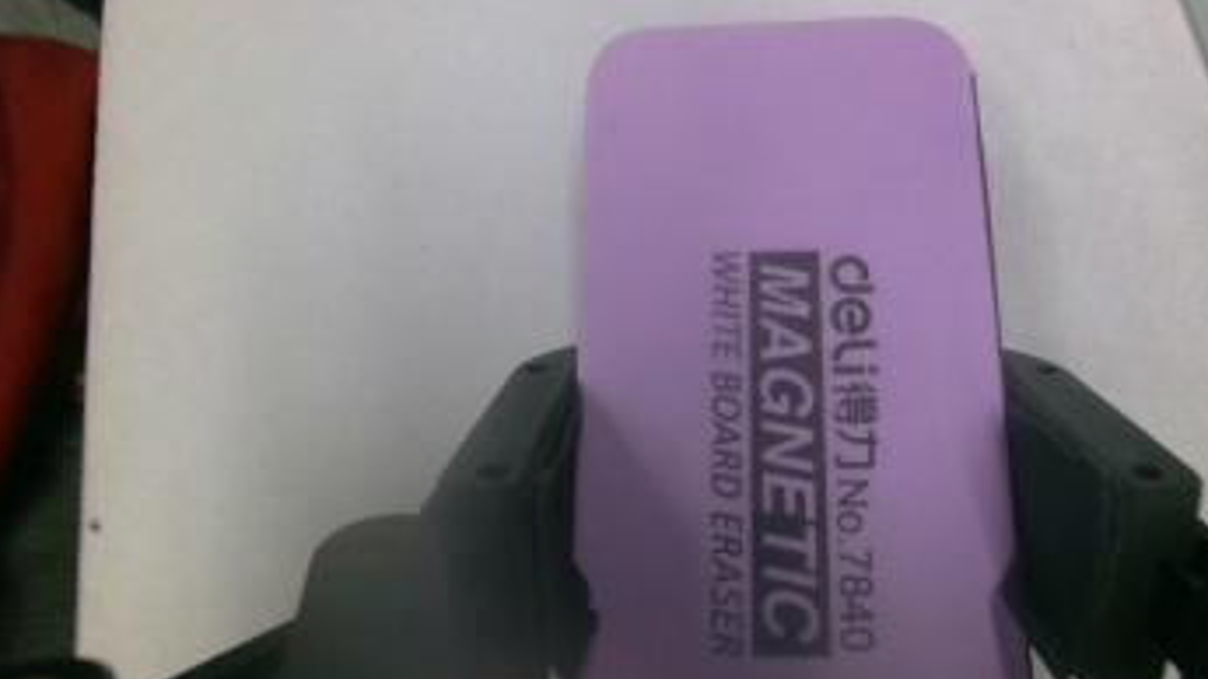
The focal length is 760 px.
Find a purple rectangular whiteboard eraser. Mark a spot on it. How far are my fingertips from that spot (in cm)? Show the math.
Where the fingertips would meet: at (773, 400), depth ≈ 11.2 cm
Purple rectangular whiteboard eraser: at (793, 523), depth ≈ 8.3 cm
Forward = object depth − fingertip depth = 8.3 − 11.2 = -2.9 cm
Right of the fingertips ≈ 0.0 cm
Down from the fingertips ≈ 1.2 cm
Distance = √(forward² + right² + down²) = √((-2.9)² + 0.0² + 1.2²) = 3.1 cm
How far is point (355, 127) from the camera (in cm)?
13.2
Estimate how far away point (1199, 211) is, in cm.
12.1
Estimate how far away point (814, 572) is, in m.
0.082
